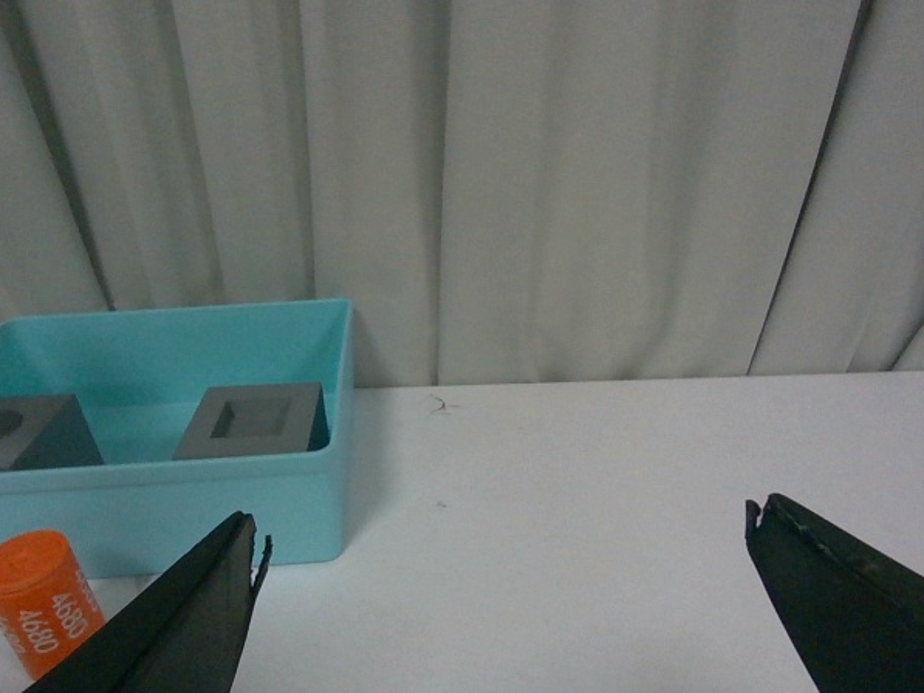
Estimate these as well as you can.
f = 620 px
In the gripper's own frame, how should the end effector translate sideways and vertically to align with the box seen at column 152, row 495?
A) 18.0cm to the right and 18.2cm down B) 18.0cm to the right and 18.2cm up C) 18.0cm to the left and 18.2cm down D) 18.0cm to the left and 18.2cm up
C
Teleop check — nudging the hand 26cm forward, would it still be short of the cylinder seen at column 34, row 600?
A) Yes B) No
B
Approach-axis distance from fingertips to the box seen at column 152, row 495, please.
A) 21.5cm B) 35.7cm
A
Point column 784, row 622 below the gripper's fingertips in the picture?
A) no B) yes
B
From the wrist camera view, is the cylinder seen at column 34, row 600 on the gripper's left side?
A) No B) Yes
B
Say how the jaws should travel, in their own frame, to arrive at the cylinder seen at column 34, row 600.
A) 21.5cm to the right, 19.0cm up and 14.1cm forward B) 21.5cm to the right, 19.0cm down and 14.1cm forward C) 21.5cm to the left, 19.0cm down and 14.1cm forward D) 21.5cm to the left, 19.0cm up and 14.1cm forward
C
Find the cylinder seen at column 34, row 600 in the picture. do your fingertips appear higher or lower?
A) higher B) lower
A
